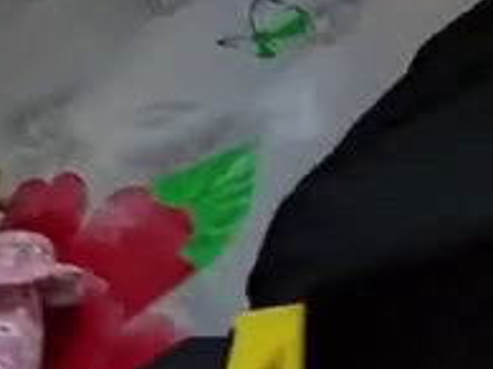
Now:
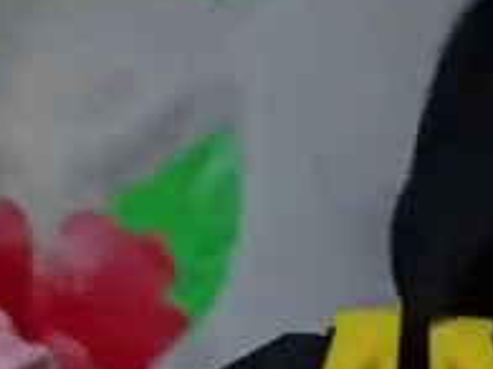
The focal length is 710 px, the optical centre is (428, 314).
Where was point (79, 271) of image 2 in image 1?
[116, 227]
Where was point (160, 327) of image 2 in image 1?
[170, 273]
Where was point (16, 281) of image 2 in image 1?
[64, 229]
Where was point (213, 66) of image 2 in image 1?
[251, 103]
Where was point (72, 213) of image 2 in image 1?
[121, 187]
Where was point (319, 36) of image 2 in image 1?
[329, 93]
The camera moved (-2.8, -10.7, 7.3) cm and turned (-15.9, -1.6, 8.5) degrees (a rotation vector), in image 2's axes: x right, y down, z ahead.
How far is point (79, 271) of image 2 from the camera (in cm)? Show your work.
Match in image 1: (116, 227)
Lens distortion: too large to triangulate
Estimated depth ~ 28.9 cm
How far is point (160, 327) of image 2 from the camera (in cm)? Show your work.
Match in image 1: (170, 273)
Lens distortion: too large to triangulate
Estimated depth ~ 28.2 cm
